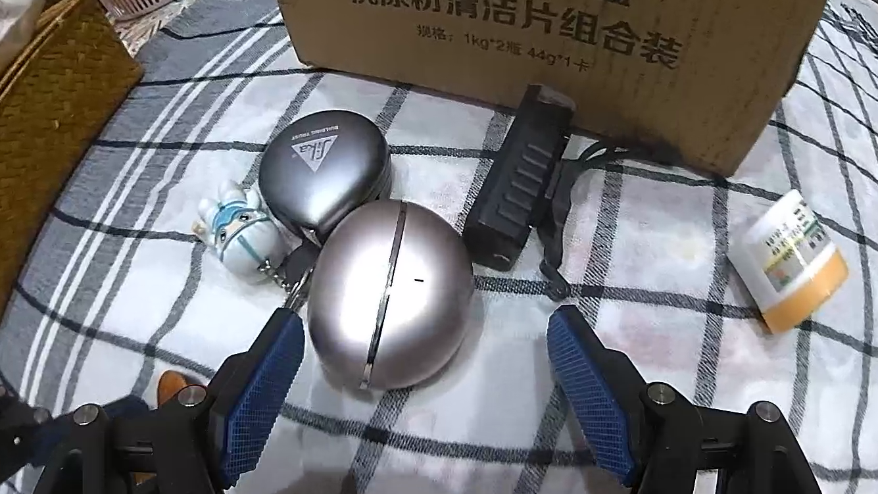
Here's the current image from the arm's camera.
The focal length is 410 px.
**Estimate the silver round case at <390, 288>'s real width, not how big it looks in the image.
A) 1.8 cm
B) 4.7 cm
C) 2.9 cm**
B) 4.7 cm

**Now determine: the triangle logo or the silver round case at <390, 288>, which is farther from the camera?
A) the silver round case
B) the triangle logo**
B) the triangle logo

